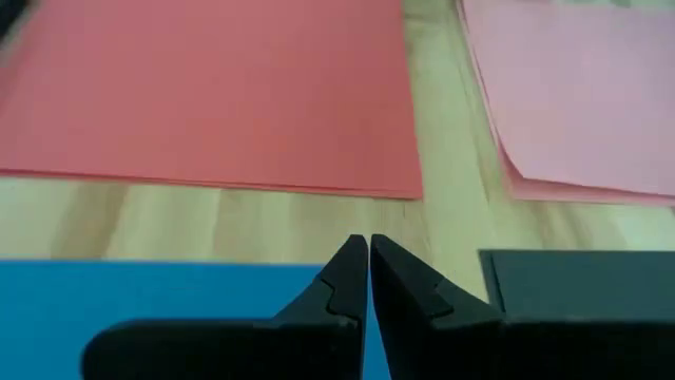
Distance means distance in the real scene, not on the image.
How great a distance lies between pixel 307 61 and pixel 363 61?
0.153ft

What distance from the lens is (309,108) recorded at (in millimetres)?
254

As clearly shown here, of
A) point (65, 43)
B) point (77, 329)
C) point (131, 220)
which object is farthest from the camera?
point (65, 43)

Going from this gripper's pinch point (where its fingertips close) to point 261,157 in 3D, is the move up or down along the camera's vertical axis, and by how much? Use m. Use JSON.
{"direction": "up", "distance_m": 0.043}

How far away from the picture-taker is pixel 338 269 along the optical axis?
7.8 centimetres

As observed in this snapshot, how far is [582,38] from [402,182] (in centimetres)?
25.8

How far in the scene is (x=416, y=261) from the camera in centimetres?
8.4

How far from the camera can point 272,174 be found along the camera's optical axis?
0.223 metres

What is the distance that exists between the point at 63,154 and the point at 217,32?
15.1cm

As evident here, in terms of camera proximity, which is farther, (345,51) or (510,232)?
(345,51)

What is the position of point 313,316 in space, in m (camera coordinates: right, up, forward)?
(-0.004, -0.021, 0.058)

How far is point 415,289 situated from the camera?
69 millimetres

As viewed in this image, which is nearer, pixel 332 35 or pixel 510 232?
pixel 510 232

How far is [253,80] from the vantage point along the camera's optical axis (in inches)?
10.36

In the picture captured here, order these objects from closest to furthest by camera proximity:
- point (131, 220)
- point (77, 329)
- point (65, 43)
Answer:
point (77, 329), point (131, 220), point (65, 43)

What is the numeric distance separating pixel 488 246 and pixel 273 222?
134mm

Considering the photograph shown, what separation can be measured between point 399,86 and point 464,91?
54mm

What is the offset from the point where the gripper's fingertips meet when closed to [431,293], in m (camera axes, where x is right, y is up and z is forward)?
(0.008, -0.001, -0.043)

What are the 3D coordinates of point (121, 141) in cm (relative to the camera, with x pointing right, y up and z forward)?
(-14.5, 3.4, 22.5)

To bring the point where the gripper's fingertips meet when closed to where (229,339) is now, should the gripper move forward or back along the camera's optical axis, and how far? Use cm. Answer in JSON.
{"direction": "back", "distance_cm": 7.5}

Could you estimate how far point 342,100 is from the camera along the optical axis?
261 mm

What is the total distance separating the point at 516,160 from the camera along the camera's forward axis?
0.801ft

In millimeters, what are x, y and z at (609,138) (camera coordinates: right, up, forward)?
(210, 42, 263)

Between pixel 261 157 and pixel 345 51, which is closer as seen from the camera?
pixel 261 157

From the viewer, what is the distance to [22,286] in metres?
0.176

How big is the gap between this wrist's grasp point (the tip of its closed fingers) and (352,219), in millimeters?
103

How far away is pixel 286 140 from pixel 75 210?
133mm
